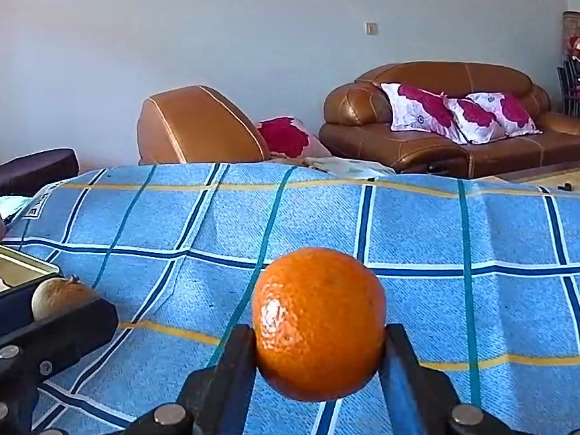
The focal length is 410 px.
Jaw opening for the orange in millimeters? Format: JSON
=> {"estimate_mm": 35}
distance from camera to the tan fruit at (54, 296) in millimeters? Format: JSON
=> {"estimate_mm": 129}
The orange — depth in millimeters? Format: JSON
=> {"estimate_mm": 105}
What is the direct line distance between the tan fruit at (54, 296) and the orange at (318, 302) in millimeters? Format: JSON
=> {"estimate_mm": 100}
